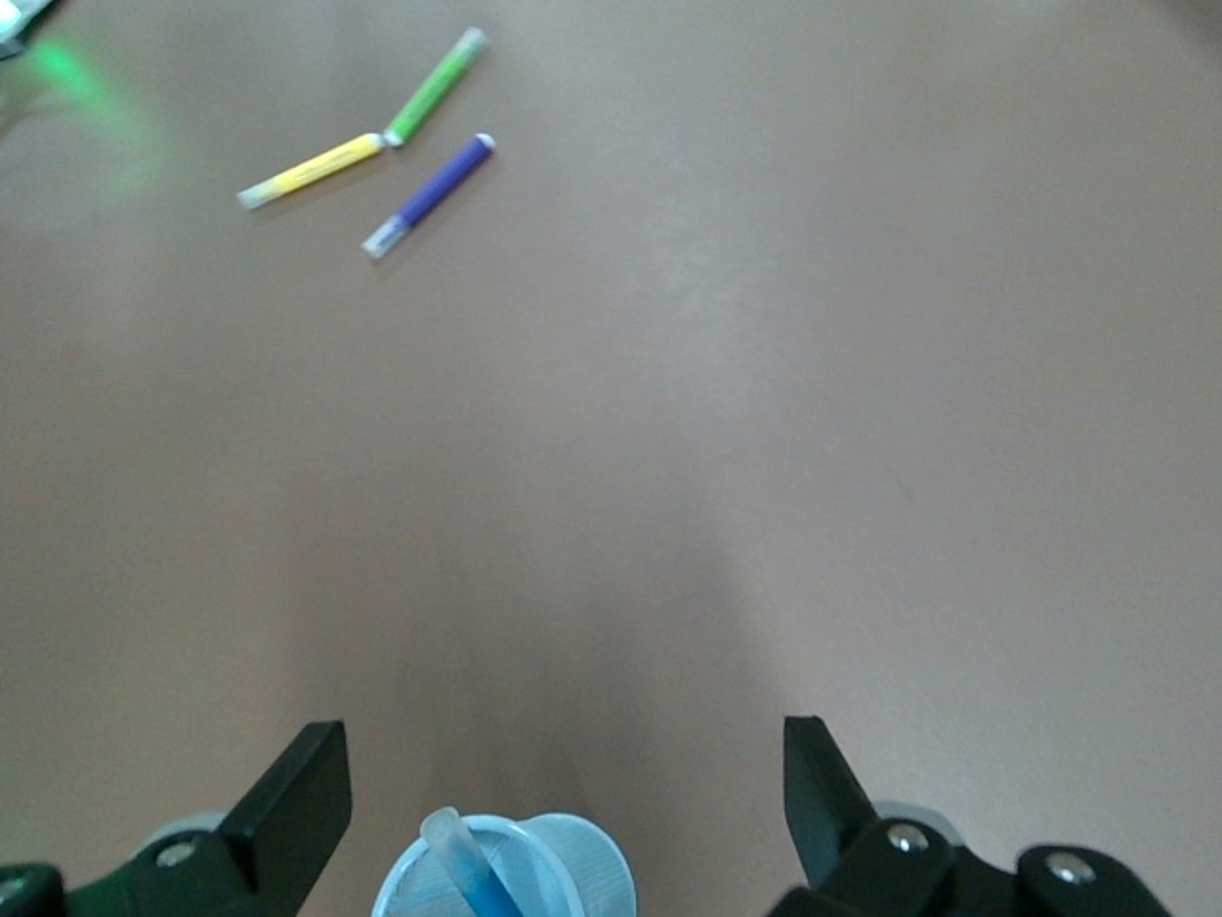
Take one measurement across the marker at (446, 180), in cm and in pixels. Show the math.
True span ≈ 13.4 cm
Endpoints: (369, 255), (490, 138)
Span in pixels = sqrt((490 - 369)^2 + (255 - 138)^2) = 168 px
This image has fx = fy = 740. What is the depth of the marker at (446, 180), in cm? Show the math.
Distance from the camera = focal length * true span / span in pixels = 740 * 13.4 / 168 = 59.0 cm
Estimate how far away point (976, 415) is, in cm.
40.7
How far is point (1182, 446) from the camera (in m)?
0.37
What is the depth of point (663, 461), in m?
0.45
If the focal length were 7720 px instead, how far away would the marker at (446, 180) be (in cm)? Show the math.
Distance from the camera = focal length * true span / span in pixels = 7720 * 13.4 / 168 = 615.8 cm
